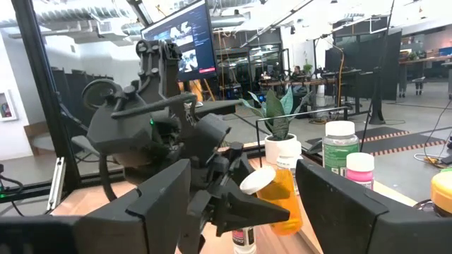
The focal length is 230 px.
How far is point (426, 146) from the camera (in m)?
2.637
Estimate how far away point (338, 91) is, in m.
3.691
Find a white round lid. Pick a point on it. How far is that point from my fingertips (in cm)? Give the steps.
Where the fingertips would meet: at (246, 167), depth ≈ 10.9 cm
White round lid: at (261, 177), depth ≈ 25.5 cm
Forward = object depth − fingertip depth = 25.5 − 10.9 = 14.6 cm
Right of the fingertips ≈ 3.1 cm
Down from the fingertips ≈ 3.7 cm
Distance = √(forward² + right² + down²) = √(14.6² + 3.1² + 3.7²) = 15.4 cm
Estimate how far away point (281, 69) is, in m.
4.997
